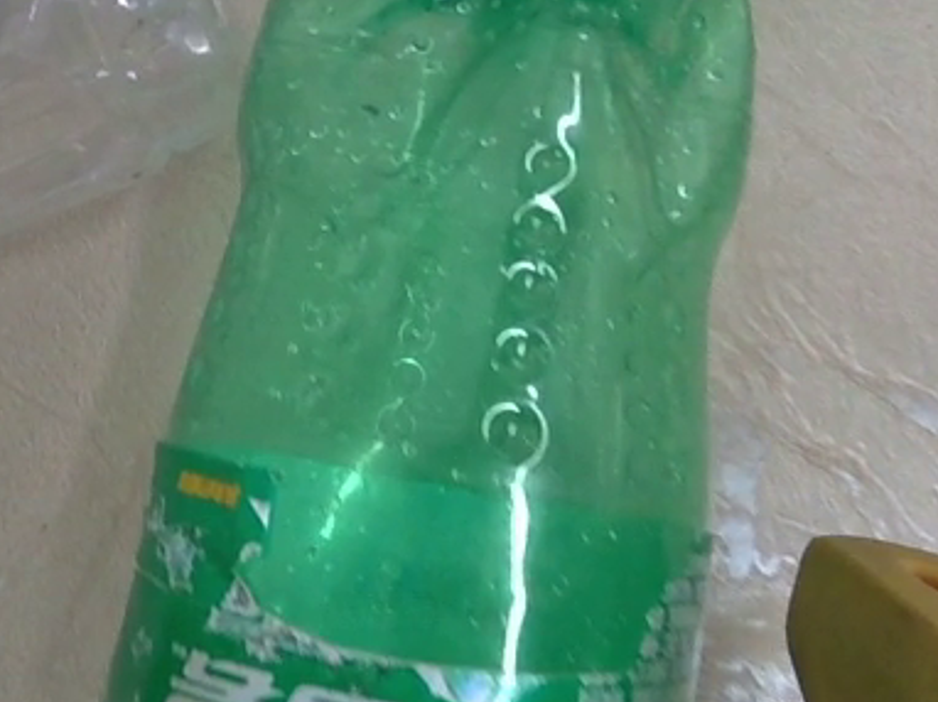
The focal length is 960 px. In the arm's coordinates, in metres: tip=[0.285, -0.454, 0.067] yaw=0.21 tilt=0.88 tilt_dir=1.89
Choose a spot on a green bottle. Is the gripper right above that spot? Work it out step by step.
Green bottle: pixel (433, 467)
Going straight down, the gripper lands at: (357, 585)
Offset right in the picture ≈ 0.008 m
Offset up in the picture ≈ 0.010 m
Picture right, in the arm's axes = (cos(yaw), sin(yaw)) = (cos(0.21), sin(0.21)) = (0.978, 0.208)
Picture up, in the arm's axes = (-sin(yaw), cos(yaw)) = (-0.208, 0.978)
Move = offset right × picture right + offset up × picture up = 0.008 × (0.978, 0.208) + 0.010 × (-0.208, 0.978) = (0.006, 0.011) m
New position = tip + move = (0.285, -0.454) + (0.006, 0.011) = (0.291, -0.443) m
Distance to move = √(0.006² + 0.011²) = 0.013 m
Lined up (within 0.02 m)? 0.013 < 0.02, so yes
